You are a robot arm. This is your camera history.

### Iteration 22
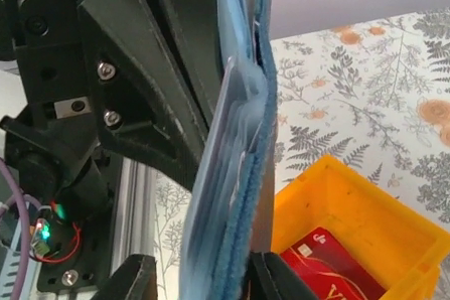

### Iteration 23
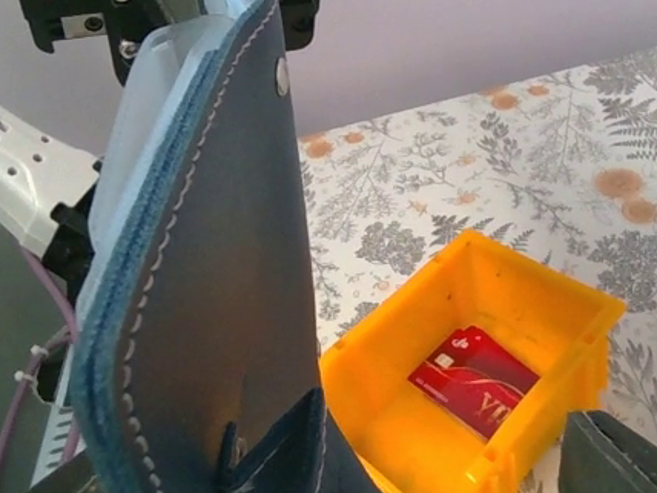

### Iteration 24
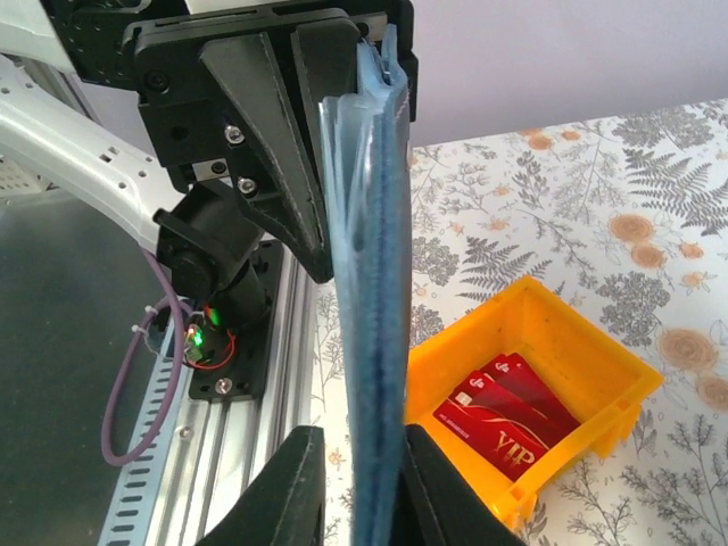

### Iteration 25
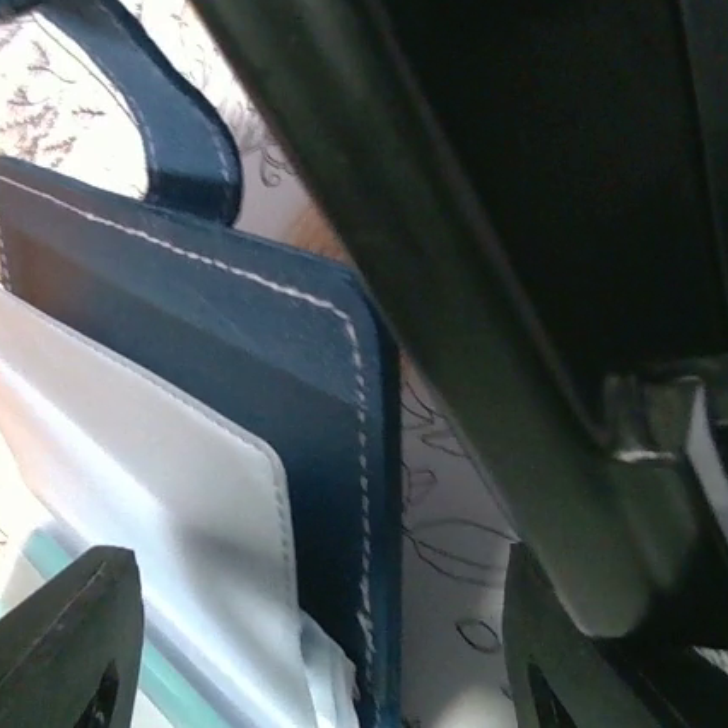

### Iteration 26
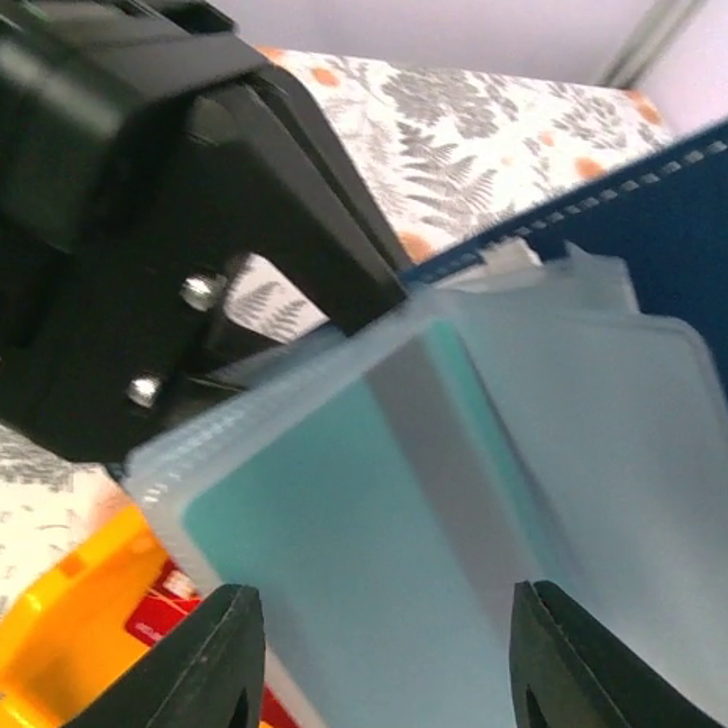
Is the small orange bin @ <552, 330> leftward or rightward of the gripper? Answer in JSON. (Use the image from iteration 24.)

{"answer": "right"}

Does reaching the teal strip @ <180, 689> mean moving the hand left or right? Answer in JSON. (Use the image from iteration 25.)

{"answer": "left"}

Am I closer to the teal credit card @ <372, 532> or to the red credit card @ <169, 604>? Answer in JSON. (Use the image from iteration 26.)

{"answer": "teal credit card"}

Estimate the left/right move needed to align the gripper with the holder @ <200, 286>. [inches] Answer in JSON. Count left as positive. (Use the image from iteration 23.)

{"left_in": 0.7}

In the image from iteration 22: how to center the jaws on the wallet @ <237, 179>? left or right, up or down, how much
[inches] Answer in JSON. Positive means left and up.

{"left_in": -0.2, "up_in": 1.0}

